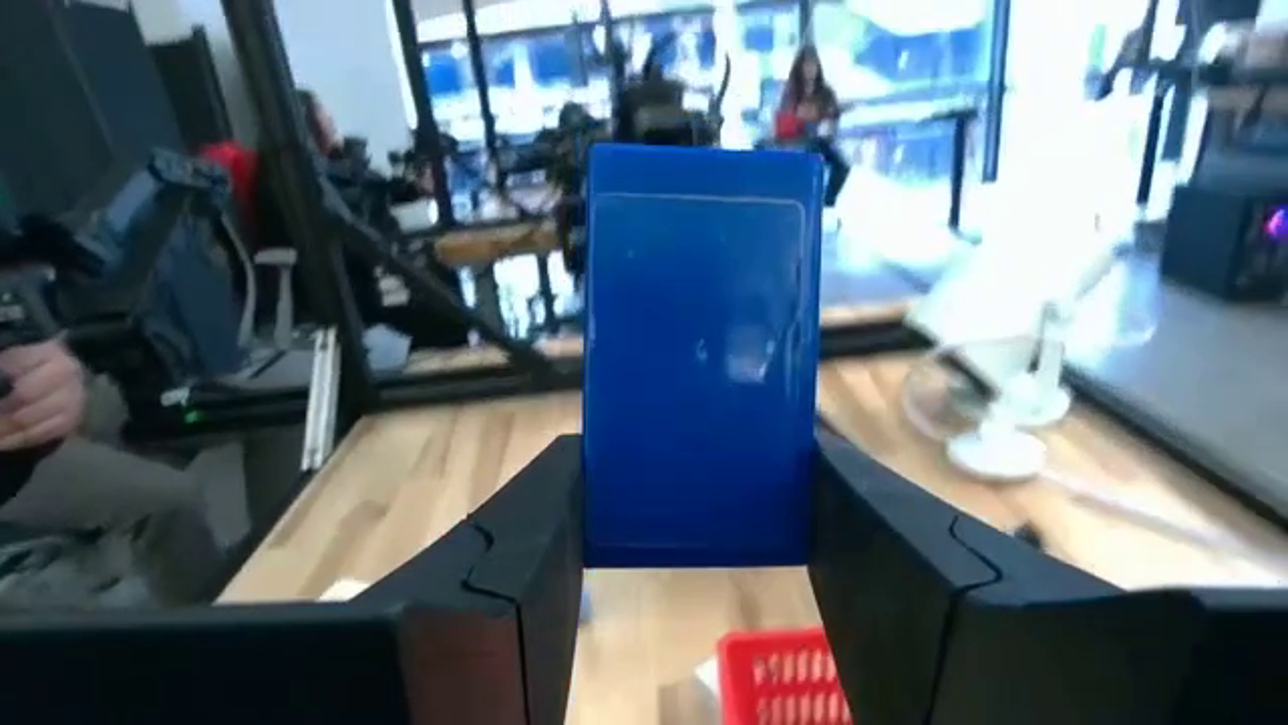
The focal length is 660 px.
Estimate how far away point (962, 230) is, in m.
3.87
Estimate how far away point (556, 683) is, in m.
0.08
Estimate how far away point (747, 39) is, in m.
4.08
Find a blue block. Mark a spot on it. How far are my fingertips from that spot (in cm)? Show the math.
Where the fingertips would meet: at (704, 469), depth ≈ 10.9 cm
Blue block: at (703, 363), depth ≈ 10.1 cm
Ahead = object depth - fingertip depth = 10.1 - 10.9 = -0.8 cm
Right of the fingertips ≈ -0.1 cm
Down from the fingertips ≈ -1.8 cm
Straight-line distance = √(ahead² + right² + down²) = √((-0.8)² + (-0.1)² + (-1.8)²) = 2.0 cm
